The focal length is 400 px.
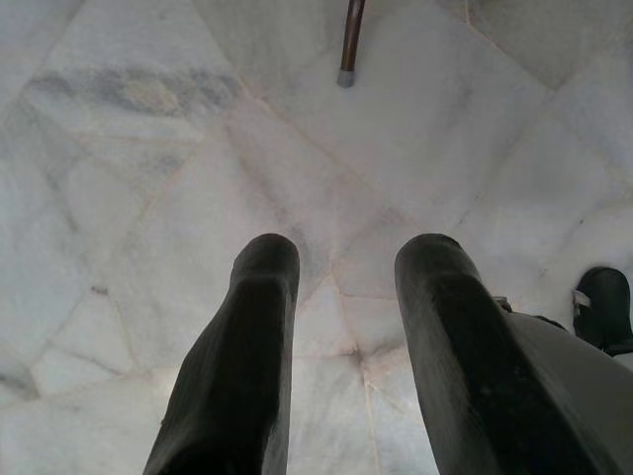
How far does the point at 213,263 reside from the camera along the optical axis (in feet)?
2.14

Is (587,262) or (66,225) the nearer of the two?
(587,262)

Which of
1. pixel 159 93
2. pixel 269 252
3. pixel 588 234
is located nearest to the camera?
pixel 269 252

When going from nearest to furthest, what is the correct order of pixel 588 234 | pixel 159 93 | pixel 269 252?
1. pixel 269 252
2. pixel 588 234
3. pixel 159 93

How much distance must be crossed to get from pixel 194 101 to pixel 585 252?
64.2 centimetres

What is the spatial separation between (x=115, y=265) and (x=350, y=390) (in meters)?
0.44

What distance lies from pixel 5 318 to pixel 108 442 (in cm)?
28.3

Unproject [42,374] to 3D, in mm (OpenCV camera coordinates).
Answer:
(-485, 245, 691)

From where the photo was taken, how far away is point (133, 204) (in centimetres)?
66.5

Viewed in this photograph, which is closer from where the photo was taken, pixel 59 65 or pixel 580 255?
pixel 580 255

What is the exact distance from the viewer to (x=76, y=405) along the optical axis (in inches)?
26.96

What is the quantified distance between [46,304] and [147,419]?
26.4 cm

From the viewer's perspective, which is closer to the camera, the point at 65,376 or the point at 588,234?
the point at 588,234

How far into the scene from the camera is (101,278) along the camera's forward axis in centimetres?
67.5

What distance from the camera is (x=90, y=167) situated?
2.208 ft

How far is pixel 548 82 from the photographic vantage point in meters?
0.59

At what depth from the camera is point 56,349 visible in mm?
687

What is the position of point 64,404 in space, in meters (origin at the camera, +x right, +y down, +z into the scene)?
(-0.443, 0.295, 0.687)

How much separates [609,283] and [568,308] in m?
0.07

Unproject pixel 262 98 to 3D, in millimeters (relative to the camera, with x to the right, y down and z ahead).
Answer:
(-93, -214, 638)

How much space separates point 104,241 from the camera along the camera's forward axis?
67.3cm

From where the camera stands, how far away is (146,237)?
26.15 inches

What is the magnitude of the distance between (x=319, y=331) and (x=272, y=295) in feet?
1.92
